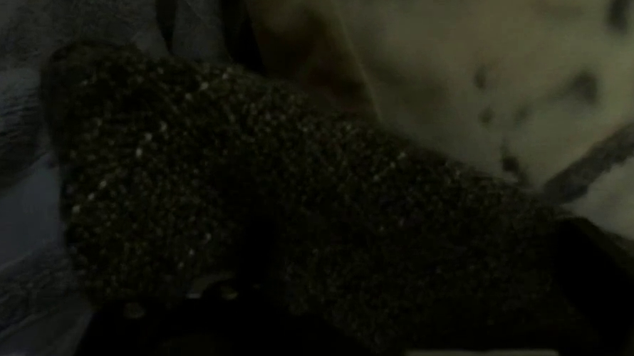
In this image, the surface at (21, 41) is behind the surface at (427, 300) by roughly 4 centimeters.
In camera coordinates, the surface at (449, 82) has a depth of 16 centimeters.
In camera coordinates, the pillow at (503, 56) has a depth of 16 centimeters.
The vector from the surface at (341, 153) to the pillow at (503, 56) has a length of 6 centimeters.
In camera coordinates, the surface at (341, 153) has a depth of 14 centimeters.
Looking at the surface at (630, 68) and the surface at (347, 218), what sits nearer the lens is the surface at (347, 218).
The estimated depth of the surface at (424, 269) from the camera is 15 centimeters.
